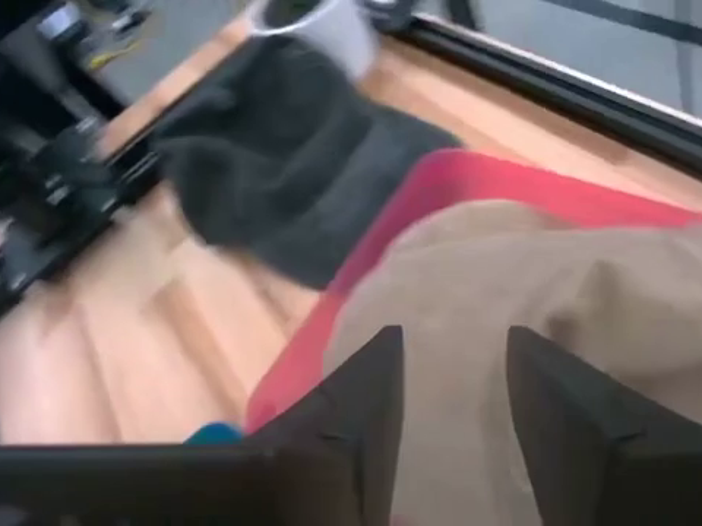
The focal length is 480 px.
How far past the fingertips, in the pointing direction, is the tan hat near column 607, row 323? 5.9 cm.
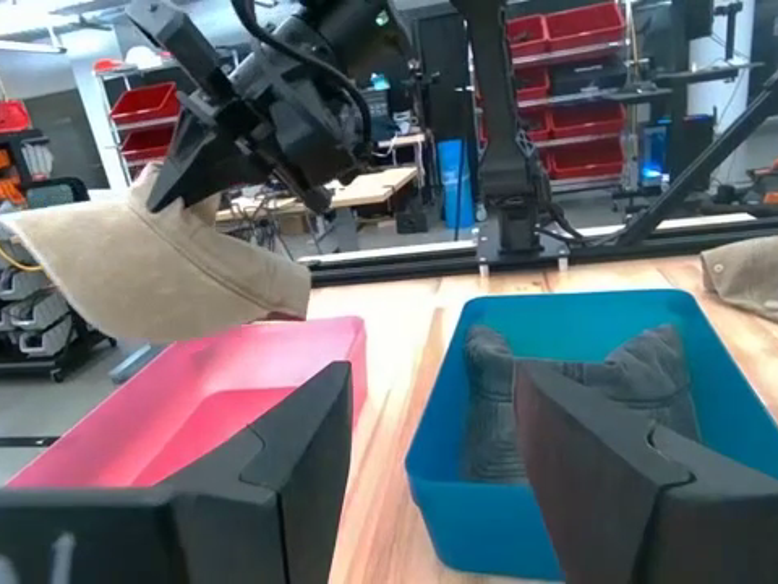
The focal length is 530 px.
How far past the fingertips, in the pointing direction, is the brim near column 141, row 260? 24.1 cm.
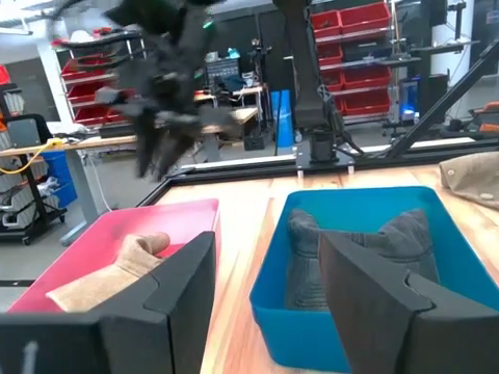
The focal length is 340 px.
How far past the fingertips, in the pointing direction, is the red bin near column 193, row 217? 37.2 cm.
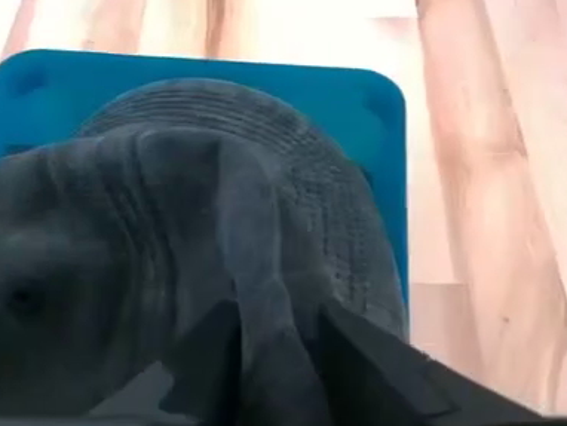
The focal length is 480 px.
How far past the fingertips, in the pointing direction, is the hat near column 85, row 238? 2.0 cm.
